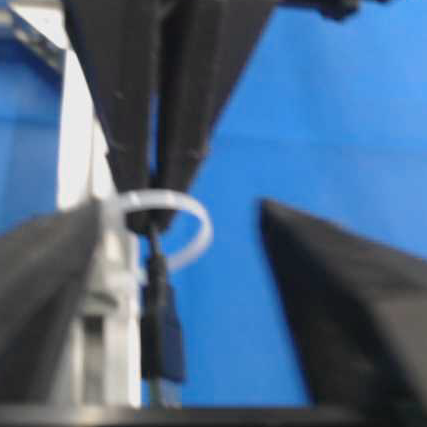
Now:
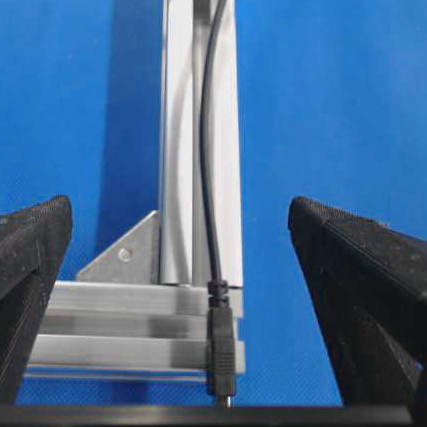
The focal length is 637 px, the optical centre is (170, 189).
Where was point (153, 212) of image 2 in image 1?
out of view
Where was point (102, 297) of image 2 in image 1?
out of view
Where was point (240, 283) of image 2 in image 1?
out of view
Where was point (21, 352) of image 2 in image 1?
on the gripper
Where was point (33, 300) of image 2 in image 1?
on the gripper
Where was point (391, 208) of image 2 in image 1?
out of view
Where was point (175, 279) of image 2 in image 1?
out of view
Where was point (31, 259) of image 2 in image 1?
on the gripper
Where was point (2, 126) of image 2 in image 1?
out of view
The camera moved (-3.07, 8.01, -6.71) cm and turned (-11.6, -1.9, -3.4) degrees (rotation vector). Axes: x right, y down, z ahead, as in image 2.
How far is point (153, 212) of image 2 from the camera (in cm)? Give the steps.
In image 1: out of view, so can't triangulate
Depth by eye ~ 23.8 cm
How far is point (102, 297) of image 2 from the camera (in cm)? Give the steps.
In image 1: out of view, so can't triangulate
Depth by eye ~ 21.7 cm
